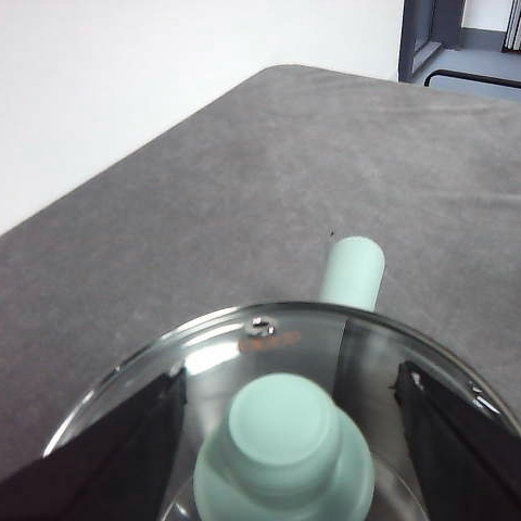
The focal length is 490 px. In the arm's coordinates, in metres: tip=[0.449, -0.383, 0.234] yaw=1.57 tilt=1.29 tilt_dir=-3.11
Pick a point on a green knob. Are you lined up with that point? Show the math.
Green knob: at (283, 434)
Where the gripper would land if it went straight down: (299, 403)
Offset right in the image ~ -0.004 m
Offset up in the image ~ -0.009 m
Image right, in the arm's axes = (cos(yaw), sin(yaw)) = (cos(1.57), sin(1.57)) = (0.001, 1.000)
Image up, in the arm's axes = (-sin(yaw), cos(yaw)) = (-1.000, 0.001)
Move = offset right * image right + offset up * image up = -0.004 * (0.001, 1.000) + (-0.009) * (-1.000, 0.001) = (0.009, -0.004) m
New position = tip + move = (0.449, -0.383) + (0.009, -0.004) = (0.458, -0.387) m
Length of the move = sqrt(0.009**2 + (-0.004)**2) = 0.010 m
Lined up (within 0.02 m)? 0.010 < 0.02, so yes
